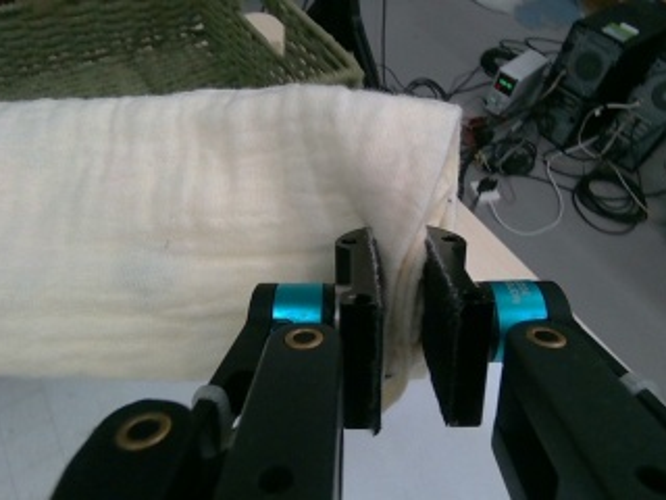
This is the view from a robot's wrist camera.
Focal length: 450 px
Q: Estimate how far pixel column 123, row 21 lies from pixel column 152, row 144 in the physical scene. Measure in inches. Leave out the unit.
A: 14
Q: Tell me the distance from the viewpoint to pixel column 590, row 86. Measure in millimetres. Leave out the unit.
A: 1280
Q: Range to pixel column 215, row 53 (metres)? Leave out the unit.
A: 0.46
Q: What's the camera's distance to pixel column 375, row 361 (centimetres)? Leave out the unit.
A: 8
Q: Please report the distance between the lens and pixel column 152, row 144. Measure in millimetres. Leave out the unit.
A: 148
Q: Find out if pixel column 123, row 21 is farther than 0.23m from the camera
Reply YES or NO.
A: YES.
